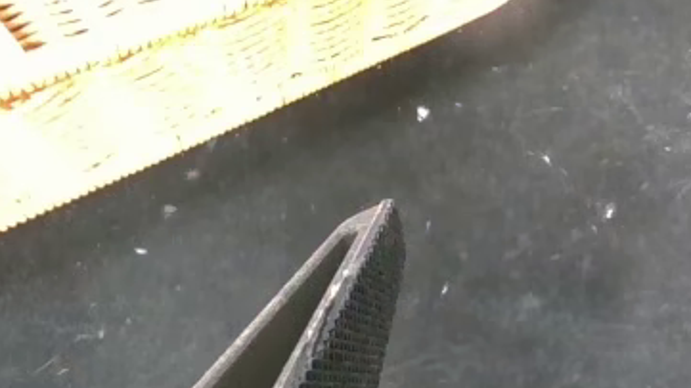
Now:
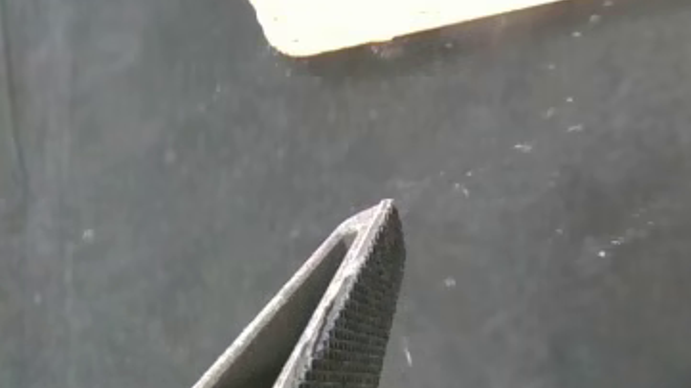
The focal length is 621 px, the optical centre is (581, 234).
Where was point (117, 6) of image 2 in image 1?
out of view
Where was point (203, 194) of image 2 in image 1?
out of view
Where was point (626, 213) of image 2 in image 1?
out of view
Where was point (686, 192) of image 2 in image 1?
out of view
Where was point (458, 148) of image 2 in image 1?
out of view
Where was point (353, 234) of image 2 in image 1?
on the gripper
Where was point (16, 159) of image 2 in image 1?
out of view
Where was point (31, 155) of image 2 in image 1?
out of view
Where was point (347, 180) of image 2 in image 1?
out of view
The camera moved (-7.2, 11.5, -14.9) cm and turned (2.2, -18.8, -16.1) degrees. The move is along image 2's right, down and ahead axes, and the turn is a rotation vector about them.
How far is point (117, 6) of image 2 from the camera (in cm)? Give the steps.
Same point in image 1: out of view, so can't triangulate
Depth by eye ≈ 40.9 cm
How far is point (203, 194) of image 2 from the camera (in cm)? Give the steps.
Same point in image 1: out of view, so can't triangulate
Depth by eye ≈ 36.3 cm
